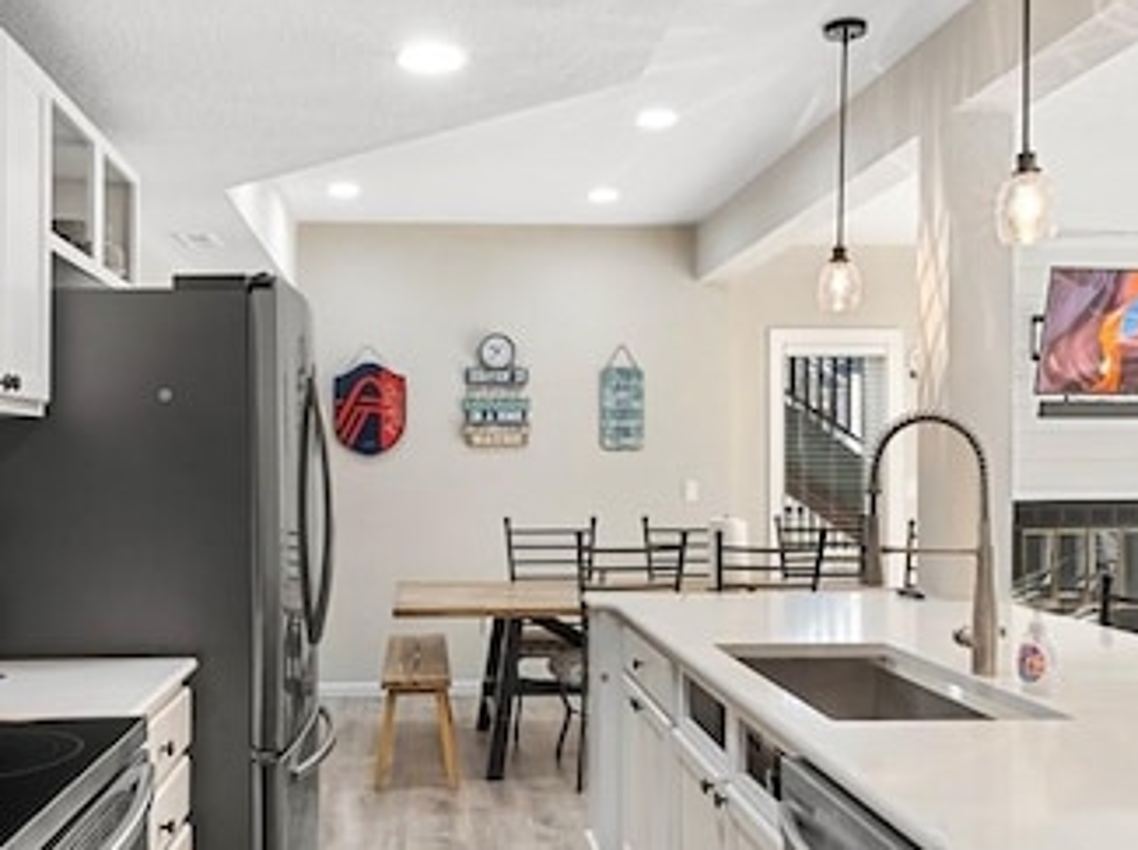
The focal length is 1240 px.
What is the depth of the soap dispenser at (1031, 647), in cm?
219.5
